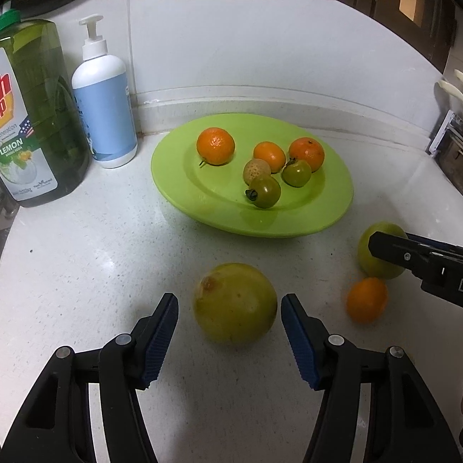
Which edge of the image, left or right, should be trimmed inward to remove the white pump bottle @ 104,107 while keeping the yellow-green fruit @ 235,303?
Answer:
left
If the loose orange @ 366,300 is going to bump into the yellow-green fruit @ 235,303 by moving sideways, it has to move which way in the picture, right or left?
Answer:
left
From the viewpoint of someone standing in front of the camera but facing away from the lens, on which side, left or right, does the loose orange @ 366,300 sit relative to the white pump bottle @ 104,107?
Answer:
right
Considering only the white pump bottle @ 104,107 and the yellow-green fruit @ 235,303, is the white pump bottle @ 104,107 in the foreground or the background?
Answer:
the background
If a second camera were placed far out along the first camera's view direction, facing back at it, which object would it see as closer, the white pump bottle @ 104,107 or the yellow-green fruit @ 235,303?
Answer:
the white pump bottle
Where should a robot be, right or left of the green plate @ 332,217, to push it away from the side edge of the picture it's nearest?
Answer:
right
